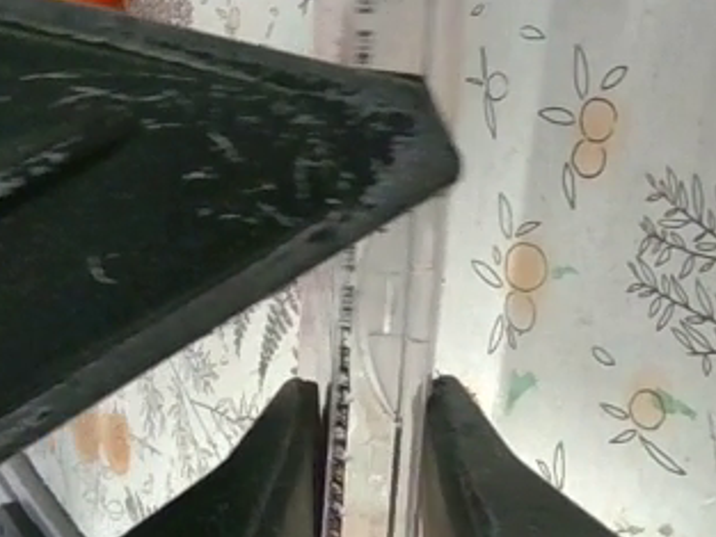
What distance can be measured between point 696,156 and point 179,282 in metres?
0.111

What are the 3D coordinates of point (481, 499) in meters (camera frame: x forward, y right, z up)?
(0.094, 0.012, -0.022)

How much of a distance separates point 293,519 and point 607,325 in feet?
0.383

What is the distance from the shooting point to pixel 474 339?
0.232m

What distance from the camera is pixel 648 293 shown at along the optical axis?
0.624ft

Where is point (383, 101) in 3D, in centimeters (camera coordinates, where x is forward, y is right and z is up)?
(11.1, 0.3, 1.9)

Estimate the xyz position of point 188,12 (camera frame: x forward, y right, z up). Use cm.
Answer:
(35.4, -6.0, 9.1)

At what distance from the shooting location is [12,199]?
0.341ft

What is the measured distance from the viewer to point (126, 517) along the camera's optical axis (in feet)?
1.372

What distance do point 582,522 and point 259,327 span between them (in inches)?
9.20

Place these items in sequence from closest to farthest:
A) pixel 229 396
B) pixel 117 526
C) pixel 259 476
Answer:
pixel 259 476
pixel 229 396
pixel 117 526

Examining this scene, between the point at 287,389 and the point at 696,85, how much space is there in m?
0.098

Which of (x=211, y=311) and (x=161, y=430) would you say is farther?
(x=161, y=430)

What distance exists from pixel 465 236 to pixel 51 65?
14.2cm

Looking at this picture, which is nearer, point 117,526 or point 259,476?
point 259,476

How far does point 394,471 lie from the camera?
0.407 feet

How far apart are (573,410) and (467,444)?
101 millimetres

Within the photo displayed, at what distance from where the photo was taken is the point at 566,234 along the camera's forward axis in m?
0.207

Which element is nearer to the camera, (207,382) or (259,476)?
(259,476)

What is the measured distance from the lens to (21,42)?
105mm

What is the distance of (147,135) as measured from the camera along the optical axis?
10.7 cm

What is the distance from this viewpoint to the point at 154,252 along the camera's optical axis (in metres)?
0.108

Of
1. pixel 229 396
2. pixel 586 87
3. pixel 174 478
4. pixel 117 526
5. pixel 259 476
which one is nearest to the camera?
pixel 259 476
